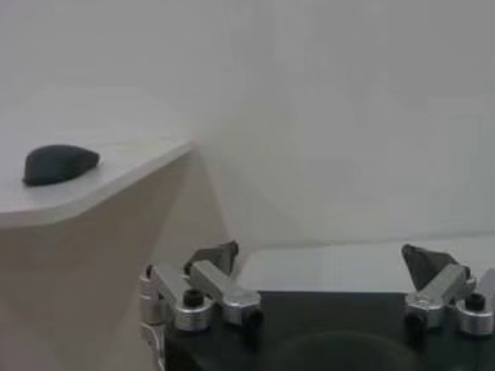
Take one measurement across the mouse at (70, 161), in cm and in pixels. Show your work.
True span ~ 8.9 cm
Edges: (24, 168), (99, 158)
Span in pixels = sqrt((99 - 24)**2 + (168 - 158)**2) = 76 px
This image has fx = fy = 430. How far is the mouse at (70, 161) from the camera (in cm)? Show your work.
Distance = focal length * true span / span in pixels = 430 * 8.9 / 76 = 50.4 cm
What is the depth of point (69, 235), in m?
0.776
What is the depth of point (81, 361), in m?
0.842
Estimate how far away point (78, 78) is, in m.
0.702
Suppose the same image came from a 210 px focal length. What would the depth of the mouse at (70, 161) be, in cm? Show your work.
Distance = focal length * true span / span in pixels = 210 * 8.9 / 76 = 24.6 cm
